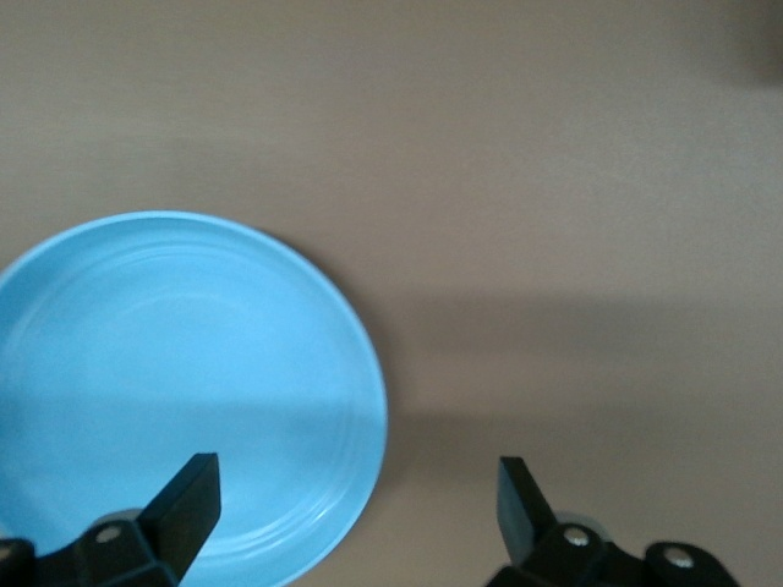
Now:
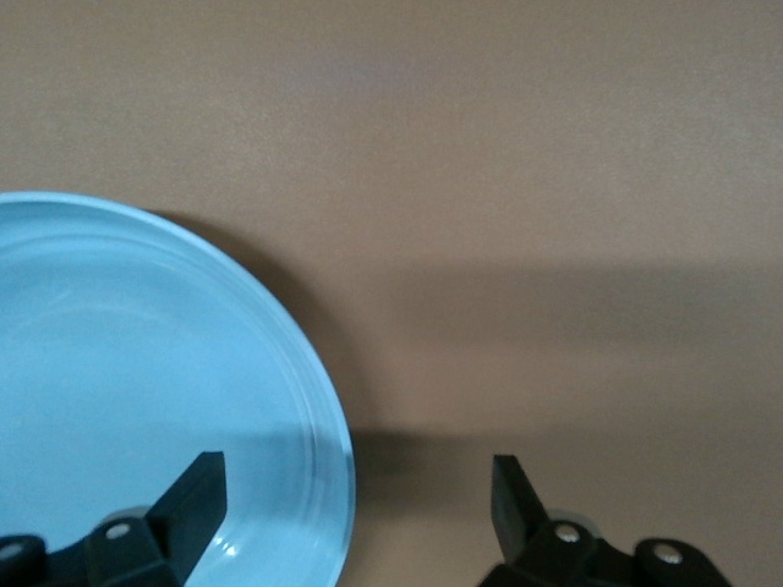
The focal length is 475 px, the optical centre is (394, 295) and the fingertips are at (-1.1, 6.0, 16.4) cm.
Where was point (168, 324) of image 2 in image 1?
[248, 311]
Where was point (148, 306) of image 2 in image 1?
[233, 296]
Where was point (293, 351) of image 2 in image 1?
[348, 339]
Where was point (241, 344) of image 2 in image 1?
[306, 330]
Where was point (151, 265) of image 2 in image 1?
[239, 265]
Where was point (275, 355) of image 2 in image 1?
[333, 341]
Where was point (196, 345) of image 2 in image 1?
[269, 329]
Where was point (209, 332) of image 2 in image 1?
[281, 319]
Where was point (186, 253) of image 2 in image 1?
[270, 257]
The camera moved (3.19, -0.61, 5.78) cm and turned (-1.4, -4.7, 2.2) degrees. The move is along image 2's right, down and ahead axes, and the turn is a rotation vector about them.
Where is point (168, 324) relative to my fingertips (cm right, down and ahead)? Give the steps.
Same point in image 1: (248, 311)
Lens distortion: small
Corrected for the turn = (248, 311) rotated by (1.4, 4.7, -2.2) degrees = (290, 304)
Disparity in x = 290 − 168 = 122 px
Pixels from centre = 290 − 394 = -104 px
Depth = (focal length × move right − pixels from centre × move ahead) / disparity = (475 × 3.19 − (-104) × 5.78) / 122 = (1515.25 − (-601.12)) / 122 = 2116.37 / 122 = 17.3 cm
Right of the camera = (x − centre x) × depth / focal length = (168 − 394) × 17.3 / 475 = -8.2 cm
Down from the camera = (y − centre y) × depth / focal length = (324 − 295) × 17.3 / 475 = 1.1 cm
Offset = (right, down, depth) − fingertips = (-8.2, 1.1, 17.3) − (-1.1, 6.0, 16.4) = (-7.1, -4.9, 0.9) cm
If I closed now, would that point be between the fingertips? no
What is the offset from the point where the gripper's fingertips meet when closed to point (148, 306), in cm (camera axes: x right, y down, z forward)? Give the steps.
Same point in image 1: (233, 296)
Lens distortion: small
Corrected for the turn = (233, 296) rotated by (1.4, 4.7, -2.2) degrees = (275, 290)
Disparity in x = 275 − 148 = 127 px
Pixels from centre = 275 − 394 = -119 px
Depth = (focal length × move right − pixels from centre × move ahead) / disparity = (475 × 3.19 − (-119) × 5.78) / 127 = (1515.25 − (-687.82)) / 127 = 2203.07 / 127 = 17.3 cm
Right of the camera = (x − centre x) × depth / focal length = (148 − 394) × 17.3 / 475 = -9.0 cm
Down from the camera = (y − centre y) × depth / focal length = (306 − 295) × 17.3 / 475 = 0.4 cm
Offset = (right, down, depth) − fingertips = (-9.0, 0.4, 17.3) − (-1.1, 6.0, 16.4) = (-7.9, -5.6, 0.9) cm
If I closed now, would that point be between the fingertips? no
